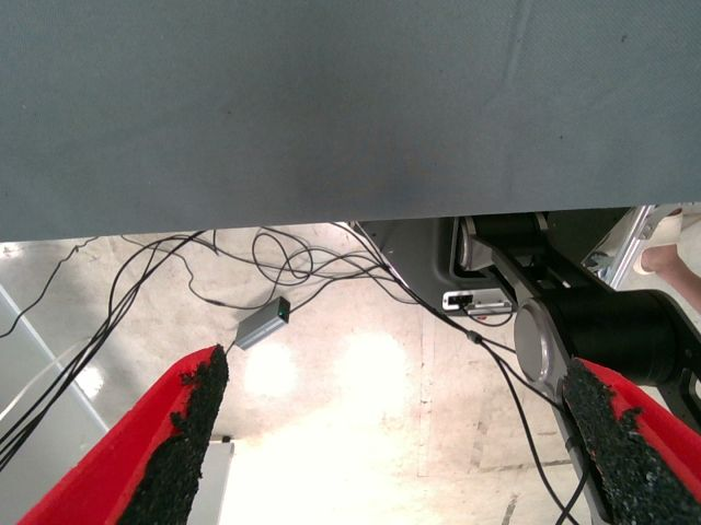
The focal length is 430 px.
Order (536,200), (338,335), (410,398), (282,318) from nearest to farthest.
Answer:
(536,200), (282,318), (338,335), (410,398)

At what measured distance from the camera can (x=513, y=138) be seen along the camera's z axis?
20.6 centimetres

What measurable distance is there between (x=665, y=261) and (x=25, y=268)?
1.976m

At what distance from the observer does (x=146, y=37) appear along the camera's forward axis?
172 millimetres

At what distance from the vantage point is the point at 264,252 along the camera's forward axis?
134.1 centimetres

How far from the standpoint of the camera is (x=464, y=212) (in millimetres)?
232

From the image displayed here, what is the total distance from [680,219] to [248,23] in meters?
1.452

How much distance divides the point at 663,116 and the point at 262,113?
190mm

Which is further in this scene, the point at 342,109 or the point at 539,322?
the point at 539,322

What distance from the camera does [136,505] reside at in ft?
0.199

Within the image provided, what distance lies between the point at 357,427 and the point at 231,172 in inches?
77.45

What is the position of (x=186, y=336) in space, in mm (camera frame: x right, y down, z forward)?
(-636, 260, 1578)

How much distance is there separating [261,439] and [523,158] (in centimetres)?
211.4

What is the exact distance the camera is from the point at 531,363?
0.550m

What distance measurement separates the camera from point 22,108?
18.7 centimetres

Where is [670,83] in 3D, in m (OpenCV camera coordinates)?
(0.143, -0.084, 0.193)

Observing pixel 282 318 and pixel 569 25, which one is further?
pixel 282 318

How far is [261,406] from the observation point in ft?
6.153

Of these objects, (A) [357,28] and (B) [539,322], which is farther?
(B) [539,322]

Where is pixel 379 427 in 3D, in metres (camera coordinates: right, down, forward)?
(0.102, 0.760, 2.011)

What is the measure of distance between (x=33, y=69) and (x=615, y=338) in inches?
22.44

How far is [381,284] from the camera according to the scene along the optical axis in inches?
57.09

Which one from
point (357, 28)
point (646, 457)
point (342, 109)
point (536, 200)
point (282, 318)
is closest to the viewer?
point (646, 457)
